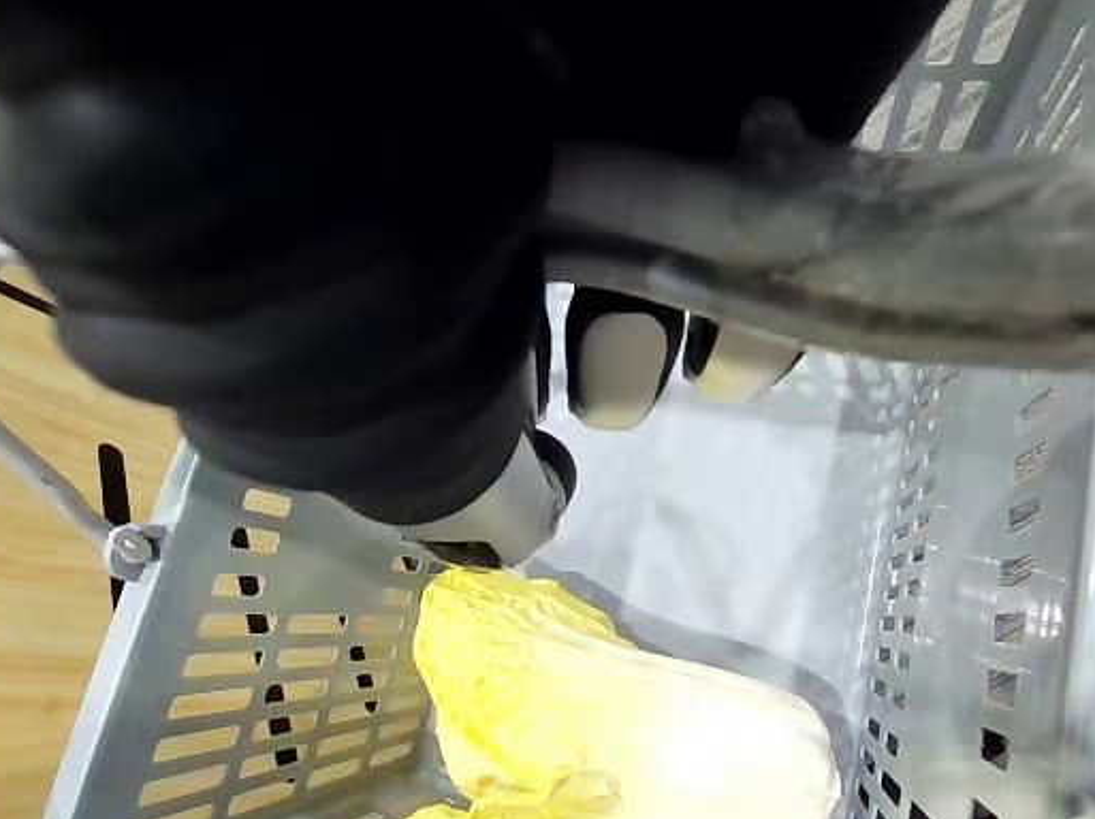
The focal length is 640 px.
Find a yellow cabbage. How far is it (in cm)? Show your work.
Position in the image: (626, 732)
Endpoints: (433, 709), (827, 732)
Span in the image = √((827 - 433)² + (732 - 709)²) = 395 px
True span ≈ 18.7 cm
Distance = focal length · true span / span in the image = 640 · 18.7 / 395 = 30.3 cm
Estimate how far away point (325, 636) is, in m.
0.300
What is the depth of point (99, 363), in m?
0.062
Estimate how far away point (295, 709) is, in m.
0.292
